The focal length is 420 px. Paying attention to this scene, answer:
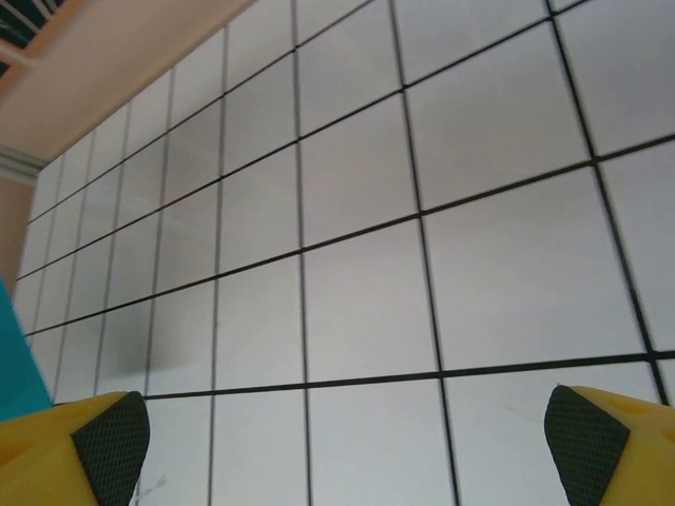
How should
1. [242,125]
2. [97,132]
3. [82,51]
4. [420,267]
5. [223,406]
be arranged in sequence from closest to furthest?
[420,267] → [223,406] → [242,125] → [82,51] → [97,132]

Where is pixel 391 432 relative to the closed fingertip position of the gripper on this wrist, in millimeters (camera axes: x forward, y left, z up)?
(154, -30, -70)

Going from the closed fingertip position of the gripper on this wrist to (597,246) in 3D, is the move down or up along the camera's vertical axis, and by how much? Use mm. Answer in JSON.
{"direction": "up", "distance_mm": 40}

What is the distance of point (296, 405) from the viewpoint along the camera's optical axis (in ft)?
0.96

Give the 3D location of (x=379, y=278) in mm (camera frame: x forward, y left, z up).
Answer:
(277, -28, -14)

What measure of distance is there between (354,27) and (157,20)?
0.30 metres

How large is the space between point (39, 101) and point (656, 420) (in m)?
0.79

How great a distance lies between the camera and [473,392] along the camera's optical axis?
22.5 centimetres

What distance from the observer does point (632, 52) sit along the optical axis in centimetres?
21.8

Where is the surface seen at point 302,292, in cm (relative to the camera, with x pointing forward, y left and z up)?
(31.3, 2.6, -2.6)

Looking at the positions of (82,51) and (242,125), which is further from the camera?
(82,51)

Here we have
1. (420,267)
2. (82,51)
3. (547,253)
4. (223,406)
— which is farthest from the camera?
(82,51)

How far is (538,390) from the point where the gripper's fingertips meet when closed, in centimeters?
15.5

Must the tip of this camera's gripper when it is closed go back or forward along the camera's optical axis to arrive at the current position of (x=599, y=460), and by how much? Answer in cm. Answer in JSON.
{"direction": "back", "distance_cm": 1.8}

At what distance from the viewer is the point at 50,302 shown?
0.58 m

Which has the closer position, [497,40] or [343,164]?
[497,40]

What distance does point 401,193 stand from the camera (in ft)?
0.93

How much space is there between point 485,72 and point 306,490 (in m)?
0.30

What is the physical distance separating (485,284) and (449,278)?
21 mm

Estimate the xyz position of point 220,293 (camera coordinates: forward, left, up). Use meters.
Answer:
(0.367, 0.102, -0.032)

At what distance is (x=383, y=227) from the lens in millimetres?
287

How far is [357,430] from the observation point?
0.26 metres

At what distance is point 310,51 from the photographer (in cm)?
37.1

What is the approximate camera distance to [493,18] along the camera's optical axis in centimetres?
27.1

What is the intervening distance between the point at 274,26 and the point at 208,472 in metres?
0.41

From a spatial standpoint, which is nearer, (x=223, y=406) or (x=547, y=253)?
(x=547, y=253)

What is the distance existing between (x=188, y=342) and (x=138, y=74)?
0.41m
